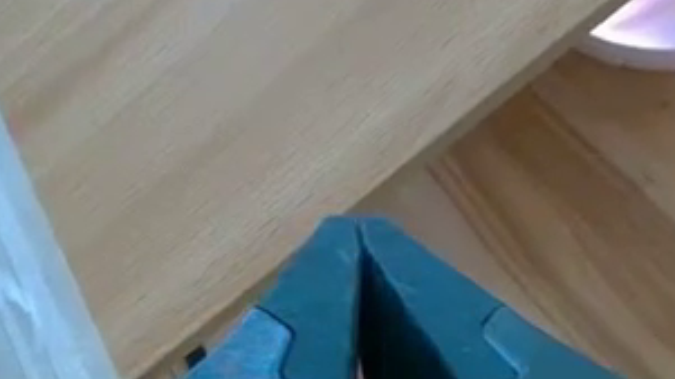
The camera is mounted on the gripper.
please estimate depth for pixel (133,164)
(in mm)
224 millimetres
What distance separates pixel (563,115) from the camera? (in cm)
32 centimetres
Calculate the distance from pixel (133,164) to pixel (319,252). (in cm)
15 centimetres
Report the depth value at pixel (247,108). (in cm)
21 centimetres
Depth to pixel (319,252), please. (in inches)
4 inches
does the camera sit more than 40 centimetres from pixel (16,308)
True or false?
false
